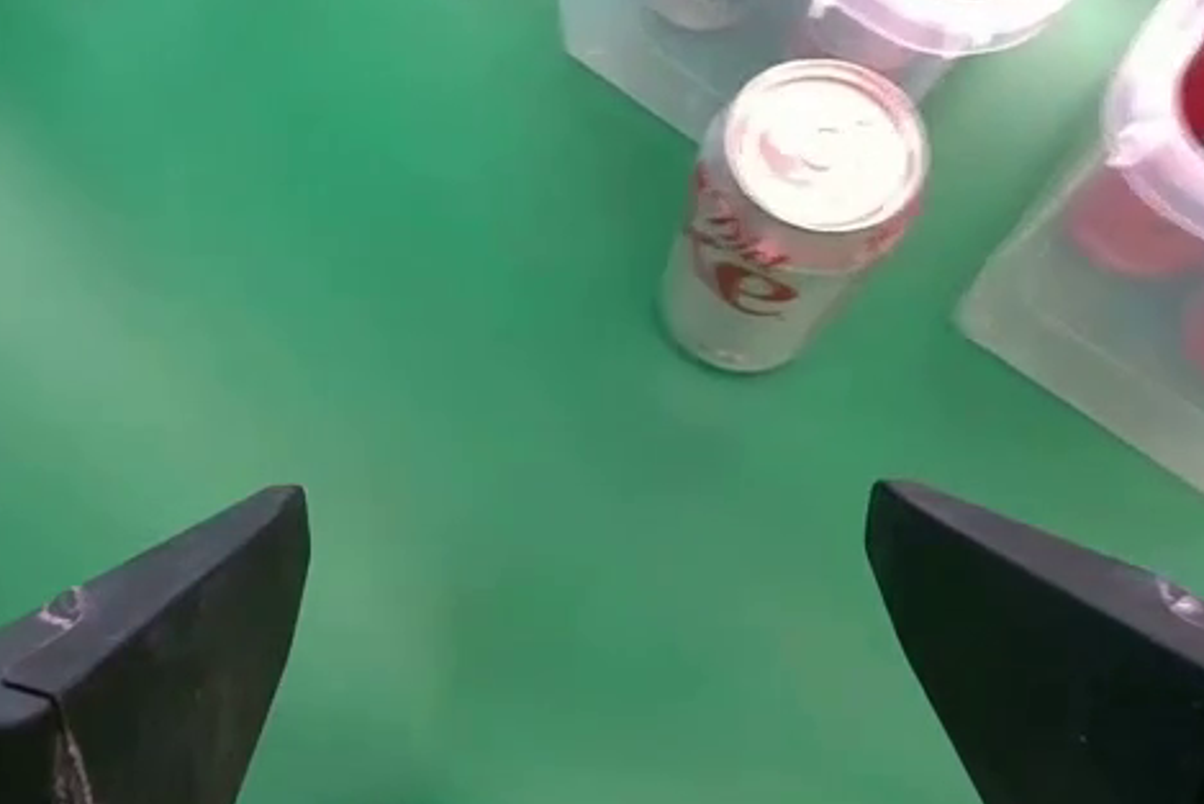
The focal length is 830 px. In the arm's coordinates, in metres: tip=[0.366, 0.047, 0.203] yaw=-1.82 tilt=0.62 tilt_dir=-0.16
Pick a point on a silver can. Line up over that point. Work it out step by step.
Silver can: at (809, 173)
Spot straight below the gripper: (593, 580)
Offset right in the image ~ 0.060 m
Offset up in the image ~ 0.105 m
Image right, in the arm's axes = (cos(yaw), sin(yaw)) = (cos(-1.82), sin(-1.82)) = (-0.247, -0.969)
Image up, in the arm's axes = (-sin(yaw), cos(yaw)) = (0.969, -0.247)
Move = offset right * image right + offset up * image up = 0.060 * (-0.247, -0.969) + 0.105 * (0.969, -0.247) = (0.087, -0.084) m
Goal = tip + move = (0.366, 0.047) + (0.087, -0.084) = (0.453, -0.037) m
Length of the move = sqrt(0.087**2 + (-0.084)**2) = 0.121 m
Lined up already (within 0.02 m)? 0.121 >= 0.02, so no
